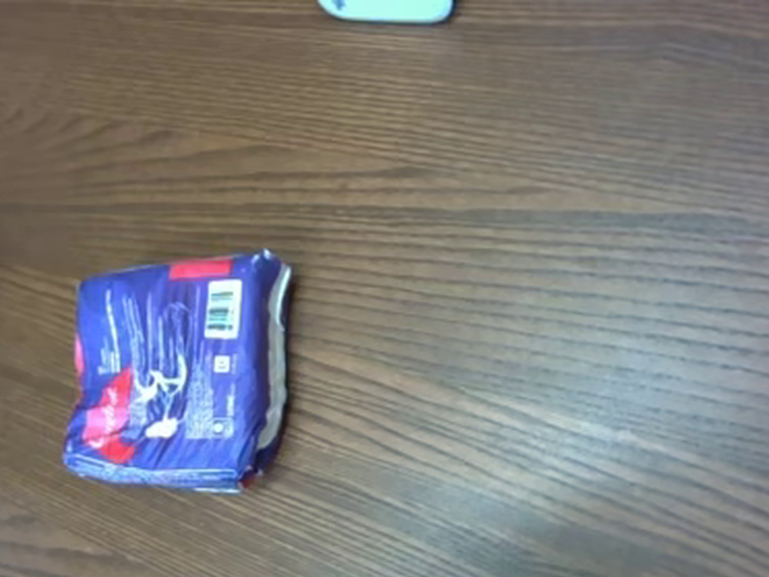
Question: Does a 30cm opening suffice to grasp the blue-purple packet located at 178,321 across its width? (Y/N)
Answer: Y

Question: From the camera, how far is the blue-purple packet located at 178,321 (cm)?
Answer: About 36.7cm

